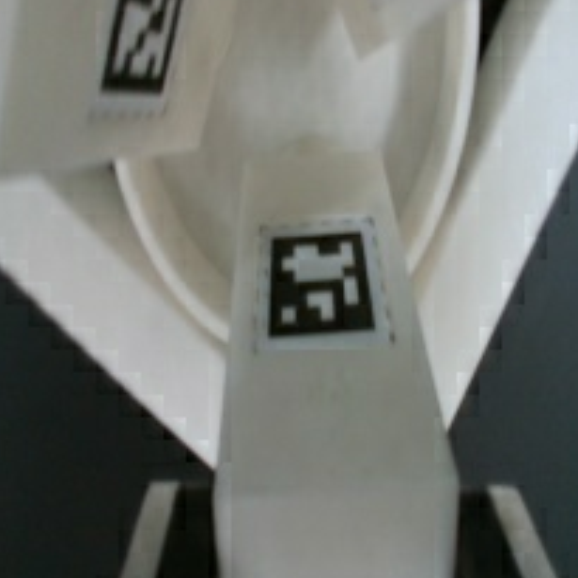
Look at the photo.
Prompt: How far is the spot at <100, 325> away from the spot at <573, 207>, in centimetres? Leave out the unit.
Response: 15.4

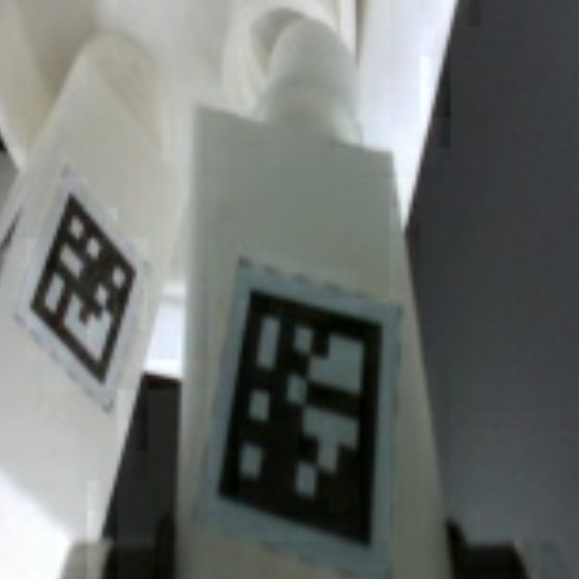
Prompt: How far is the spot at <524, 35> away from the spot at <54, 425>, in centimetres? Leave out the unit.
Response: 14.5

